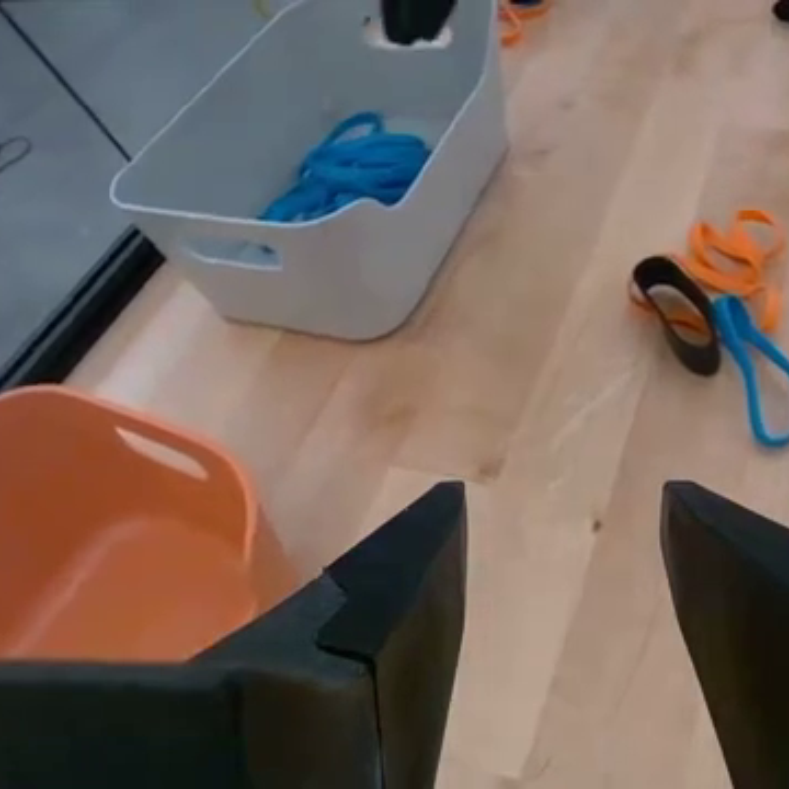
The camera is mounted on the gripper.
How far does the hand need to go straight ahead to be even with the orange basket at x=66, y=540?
16.1 centimeters
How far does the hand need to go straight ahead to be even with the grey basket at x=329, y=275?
21.3 centimeters
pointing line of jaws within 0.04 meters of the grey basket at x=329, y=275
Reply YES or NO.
NO
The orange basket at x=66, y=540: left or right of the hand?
Left
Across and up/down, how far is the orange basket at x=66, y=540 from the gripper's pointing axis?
Left: 19.2 centimeters and down: 10.0 centimeters
